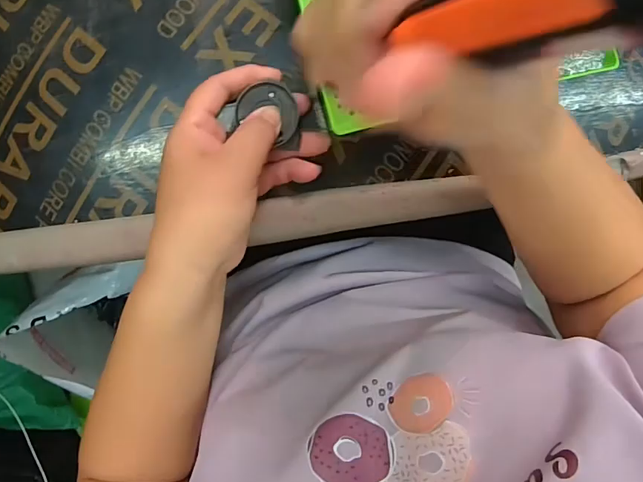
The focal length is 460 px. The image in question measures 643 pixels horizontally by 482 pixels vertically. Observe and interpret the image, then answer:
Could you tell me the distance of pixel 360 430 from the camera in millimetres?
231

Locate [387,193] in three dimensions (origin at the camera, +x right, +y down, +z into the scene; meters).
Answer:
(0.047, -0.034, 0.325)

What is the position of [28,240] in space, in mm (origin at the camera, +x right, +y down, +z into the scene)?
(-234, 8, 310)

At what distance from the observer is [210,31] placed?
0.302m

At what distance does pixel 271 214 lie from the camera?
32.1cm

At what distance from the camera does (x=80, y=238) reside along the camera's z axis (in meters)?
0.315

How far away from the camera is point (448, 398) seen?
225 mm

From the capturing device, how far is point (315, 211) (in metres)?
0.323

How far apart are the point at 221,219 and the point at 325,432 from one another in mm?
129

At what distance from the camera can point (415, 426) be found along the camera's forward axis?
0.226 m

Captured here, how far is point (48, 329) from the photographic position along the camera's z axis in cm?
61.2

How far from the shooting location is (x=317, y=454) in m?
0.217

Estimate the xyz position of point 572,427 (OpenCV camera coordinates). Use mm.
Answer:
(113, 91, 176)

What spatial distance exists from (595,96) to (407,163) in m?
0.191
